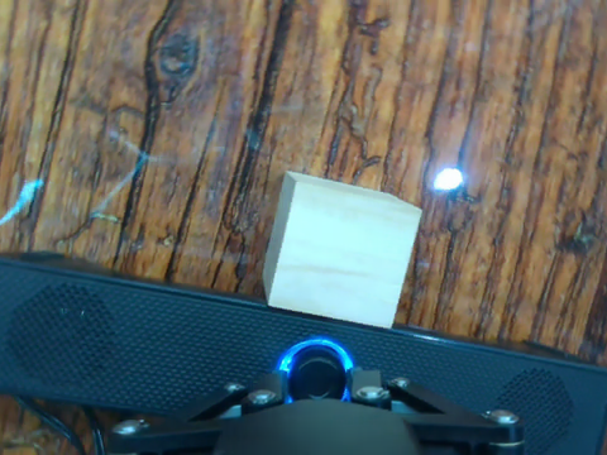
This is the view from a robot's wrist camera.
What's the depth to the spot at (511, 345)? ~31.0cm
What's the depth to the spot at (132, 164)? ~29.9cm
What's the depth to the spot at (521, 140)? ~32.0cm
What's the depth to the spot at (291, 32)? ~29.6cm
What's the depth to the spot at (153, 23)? ~28.8cm
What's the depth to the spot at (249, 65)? ~29.6cm
